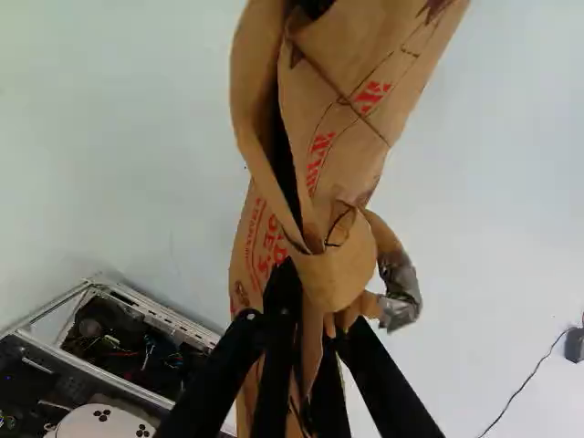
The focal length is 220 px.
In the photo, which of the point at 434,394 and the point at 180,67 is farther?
the point at 434,394

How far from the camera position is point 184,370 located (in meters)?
0.620

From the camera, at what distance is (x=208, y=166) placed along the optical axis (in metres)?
0.648

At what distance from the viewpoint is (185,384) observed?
24.10 inches

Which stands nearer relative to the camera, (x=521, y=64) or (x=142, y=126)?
(x=142, y=126)

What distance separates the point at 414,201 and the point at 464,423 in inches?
44.07

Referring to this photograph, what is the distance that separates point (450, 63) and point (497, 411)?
156.1 cm

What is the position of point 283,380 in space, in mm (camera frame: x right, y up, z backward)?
(-7, -65, -94)

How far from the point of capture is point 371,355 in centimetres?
10.5

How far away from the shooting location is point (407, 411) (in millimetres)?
82

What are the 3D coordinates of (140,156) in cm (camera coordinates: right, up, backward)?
(-45.7, 20.9, -61.6)

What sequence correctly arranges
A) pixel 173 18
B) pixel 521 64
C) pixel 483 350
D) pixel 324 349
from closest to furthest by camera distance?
pixel 324 349
pixel 173 18
pixel 521 64
pixel 483 350

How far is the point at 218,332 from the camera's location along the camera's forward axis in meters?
0.748

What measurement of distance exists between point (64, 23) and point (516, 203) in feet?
5.127

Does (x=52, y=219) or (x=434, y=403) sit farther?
(x=434, y=403)

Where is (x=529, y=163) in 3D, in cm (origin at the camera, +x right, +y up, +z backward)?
(88.5, 25.5, -81.4)

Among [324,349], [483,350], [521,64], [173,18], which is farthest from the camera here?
[483,350]

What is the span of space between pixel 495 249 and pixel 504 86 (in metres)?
0.602

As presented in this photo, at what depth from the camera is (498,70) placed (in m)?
0.731

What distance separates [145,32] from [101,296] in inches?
28.41

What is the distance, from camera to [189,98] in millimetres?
607

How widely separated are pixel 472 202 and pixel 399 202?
29.8cm

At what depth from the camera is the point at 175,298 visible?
70.4cm
